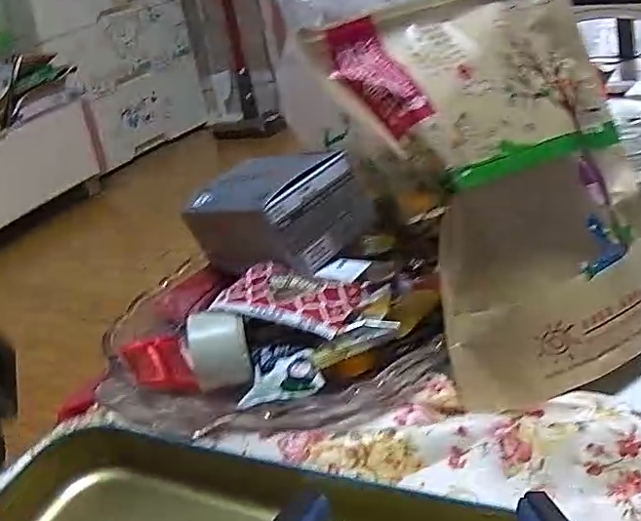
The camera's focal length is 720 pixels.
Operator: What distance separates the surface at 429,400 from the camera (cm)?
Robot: 38.2 cm.
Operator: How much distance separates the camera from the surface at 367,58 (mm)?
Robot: 379 mm.
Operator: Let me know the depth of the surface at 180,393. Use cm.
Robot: 43.2 cm.
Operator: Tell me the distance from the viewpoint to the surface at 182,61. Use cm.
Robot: 254.1 cm.
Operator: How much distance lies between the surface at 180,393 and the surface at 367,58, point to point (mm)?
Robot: 223 mm.
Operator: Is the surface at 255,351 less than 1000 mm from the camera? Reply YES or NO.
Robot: YES.
